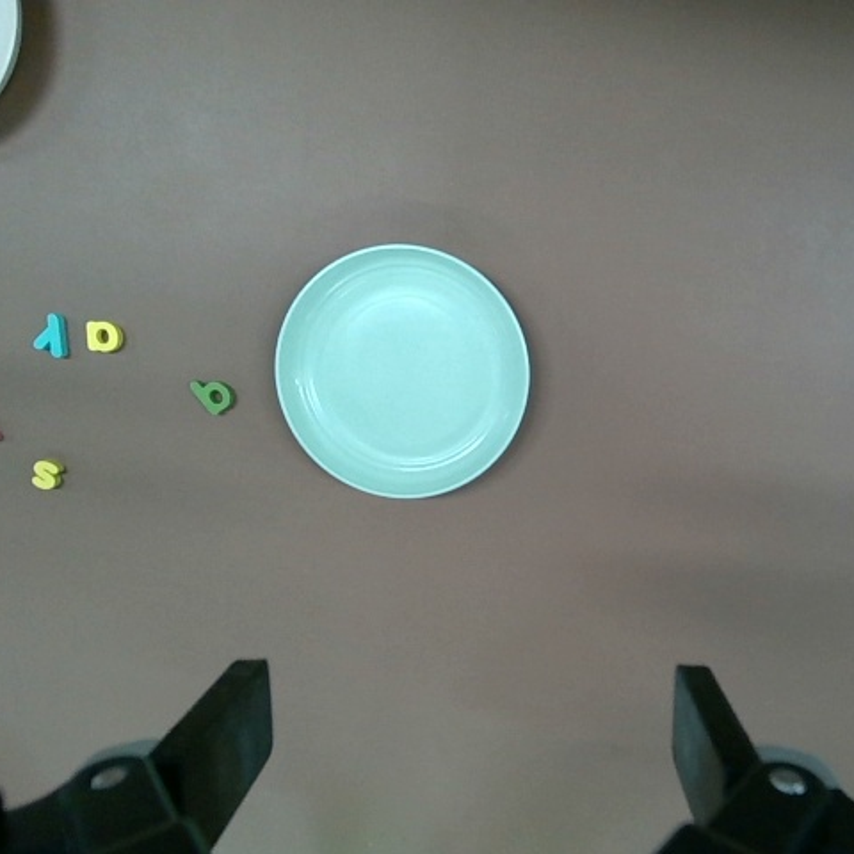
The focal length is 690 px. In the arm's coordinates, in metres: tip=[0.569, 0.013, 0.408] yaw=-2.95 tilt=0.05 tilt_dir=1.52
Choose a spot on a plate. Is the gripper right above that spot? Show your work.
Plate: at (402, 372)
Spot straight below the gripper: (511, 425)
Offset right in the picture ≈ -0.087 m
Offset up in the picture ≈ 0.041 m
Picture right, in the arm's axes = (cos(yaw), sin(yaw)) = (cos(-2.95), sin(-2.95)) = (-0.982, -0.190)
Picture up, in the arm's axes = (-sin(yaw), cos(yaw)) = (0.190, -0.982)
Move = offset right × picture right + offset up × picture up = -0.087 × (-0.982, -0.190) + 0.041 × (0.190, -0.982) = (0.093, -0.024) m
New position = tip + move = (0.569, 0.013) + (0.093, -0.024) = (0.662, -0.011) m
Length of the move = √(0.093² + (-0.024)²) = 0.096 m
Lined up (within 0.02 m)? 0.096 ≥ 0.02, so no
